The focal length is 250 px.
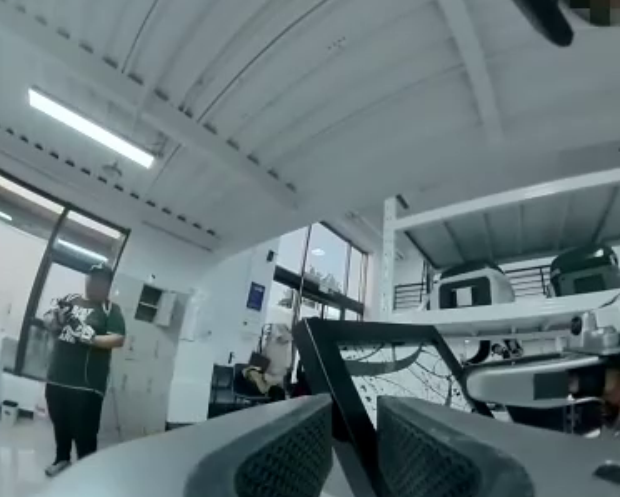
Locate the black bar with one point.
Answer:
(347, 384)

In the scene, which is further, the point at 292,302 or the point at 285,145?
the point at 292,302

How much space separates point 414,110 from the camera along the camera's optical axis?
64.48 inches

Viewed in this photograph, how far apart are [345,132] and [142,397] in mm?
3496

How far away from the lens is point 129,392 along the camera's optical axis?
7.769 ft

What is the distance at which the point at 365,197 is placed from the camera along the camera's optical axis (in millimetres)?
2237

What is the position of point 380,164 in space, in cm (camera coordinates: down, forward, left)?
(-76.2, 215.7, -61.2)

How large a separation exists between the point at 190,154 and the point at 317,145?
129.5 centimetres

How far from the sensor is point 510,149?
1.414 meters

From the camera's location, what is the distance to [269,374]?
4.123 metres

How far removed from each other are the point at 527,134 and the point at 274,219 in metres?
2.652

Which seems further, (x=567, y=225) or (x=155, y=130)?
(x=155, y=130)

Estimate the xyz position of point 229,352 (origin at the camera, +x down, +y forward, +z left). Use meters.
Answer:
(1.611, 3.762, 1.312)

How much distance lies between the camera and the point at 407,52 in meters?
1.282

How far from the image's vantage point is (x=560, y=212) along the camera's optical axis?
76.4cm

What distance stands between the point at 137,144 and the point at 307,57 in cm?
145.6

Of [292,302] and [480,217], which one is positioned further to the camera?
[292,302]

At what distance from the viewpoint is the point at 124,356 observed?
2467 mm
